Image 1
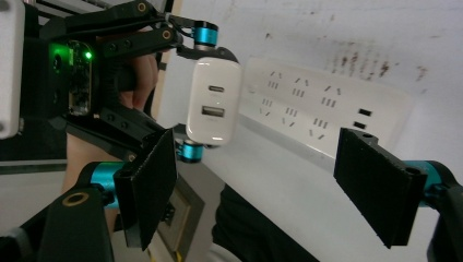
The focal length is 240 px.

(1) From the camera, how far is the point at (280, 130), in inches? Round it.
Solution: 12 inches
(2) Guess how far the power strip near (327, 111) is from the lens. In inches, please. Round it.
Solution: 11 inches
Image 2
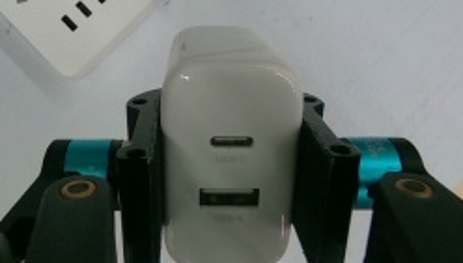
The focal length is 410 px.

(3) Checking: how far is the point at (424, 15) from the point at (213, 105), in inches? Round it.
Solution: 12 inches
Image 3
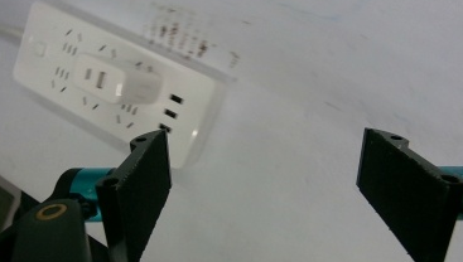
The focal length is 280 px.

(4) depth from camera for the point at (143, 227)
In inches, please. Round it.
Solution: 3 inches
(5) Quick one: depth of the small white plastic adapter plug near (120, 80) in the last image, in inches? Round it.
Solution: 9 inches
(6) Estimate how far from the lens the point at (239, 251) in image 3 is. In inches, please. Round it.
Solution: 10 inches
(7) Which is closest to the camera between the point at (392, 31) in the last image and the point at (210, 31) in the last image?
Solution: the point at (392, 31) in the last image
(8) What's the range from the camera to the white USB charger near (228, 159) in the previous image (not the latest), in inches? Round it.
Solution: 4 inches
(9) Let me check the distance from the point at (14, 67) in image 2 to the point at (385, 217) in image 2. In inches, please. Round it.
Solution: 12 inches
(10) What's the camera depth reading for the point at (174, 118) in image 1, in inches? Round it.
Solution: 22 inches
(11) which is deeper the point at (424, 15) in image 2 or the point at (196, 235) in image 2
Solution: the point at (424, 15) in image 2
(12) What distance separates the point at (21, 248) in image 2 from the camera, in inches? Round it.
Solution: 3 inches
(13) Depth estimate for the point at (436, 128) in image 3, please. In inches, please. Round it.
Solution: 8 inches
